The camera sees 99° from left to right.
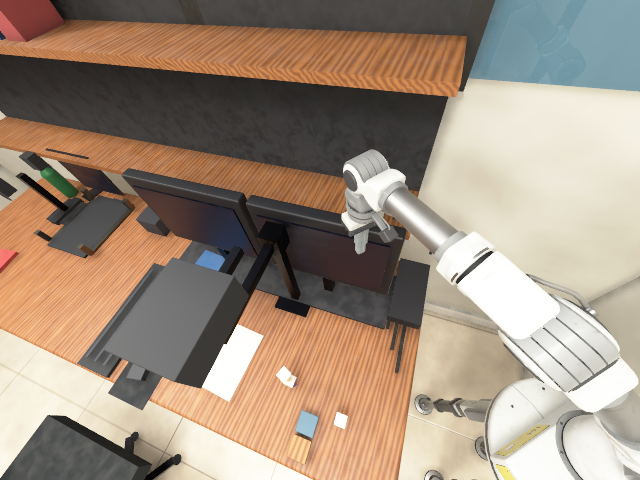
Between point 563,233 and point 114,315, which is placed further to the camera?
point 114,315

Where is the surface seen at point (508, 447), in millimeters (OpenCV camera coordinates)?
(409, 451, 593)

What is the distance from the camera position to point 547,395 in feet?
2.221

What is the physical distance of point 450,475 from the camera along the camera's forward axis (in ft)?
4.402

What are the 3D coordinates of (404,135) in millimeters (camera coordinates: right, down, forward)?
(253, -312, 816)

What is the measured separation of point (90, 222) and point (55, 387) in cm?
114.6

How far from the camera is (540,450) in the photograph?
0.553 metres

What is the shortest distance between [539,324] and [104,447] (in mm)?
1517

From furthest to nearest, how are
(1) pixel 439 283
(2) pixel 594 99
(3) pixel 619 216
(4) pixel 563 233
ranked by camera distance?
(1) pixel 439 283 → (4) pixel 563 233 → (3) pixel 619 216 → (2) pixel 594 99

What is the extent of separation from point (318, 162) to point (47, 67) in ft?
3.828

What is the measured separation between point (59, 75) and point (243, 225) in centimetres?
104.1

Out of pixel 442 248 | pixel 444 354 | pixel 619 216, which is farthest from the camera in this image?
pixel 444 354

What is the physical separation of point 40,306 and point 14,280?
25.7 cm

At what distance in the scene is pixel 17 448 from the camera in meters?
1.554

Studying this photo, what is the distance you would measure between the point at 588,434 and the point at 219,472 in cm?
161.0

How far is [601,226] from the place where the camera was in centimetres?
90.7

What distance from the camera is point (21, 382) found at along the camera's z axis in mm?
1758

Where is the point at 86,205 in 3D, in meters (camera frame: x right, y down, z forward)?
(-1.320, -0.195, 1.543)

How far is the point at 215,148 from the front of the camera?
1.153 m

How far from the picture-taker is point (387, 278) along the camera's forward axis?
0.868 meters

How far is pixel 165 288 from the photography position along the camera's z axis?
19.14 inches

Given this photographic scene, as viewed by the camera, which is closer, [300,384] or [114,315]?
[300,384]

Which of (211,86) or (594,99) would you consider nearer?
(594,99)
